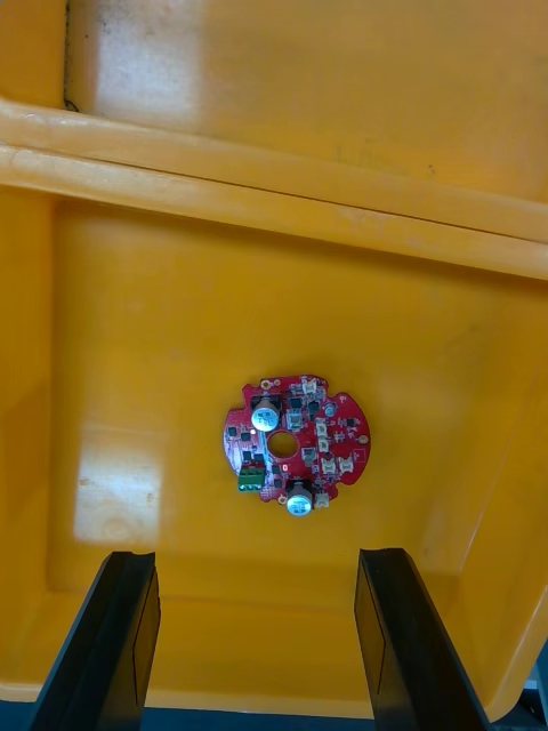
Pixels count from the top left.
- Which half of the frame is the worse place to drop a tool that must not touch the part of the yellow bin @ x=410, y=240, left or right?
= right
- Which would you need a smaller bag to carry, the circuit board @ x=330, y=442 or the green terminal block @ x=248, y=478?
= the green terminal block
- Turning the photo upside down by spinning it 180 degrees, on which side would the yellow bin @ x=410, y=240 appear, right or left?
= left
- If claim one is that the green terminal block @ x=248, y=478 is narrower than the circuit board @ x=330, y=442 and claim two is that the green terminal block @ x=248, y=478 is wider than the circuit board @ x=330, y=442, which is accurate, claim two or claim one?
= claim one
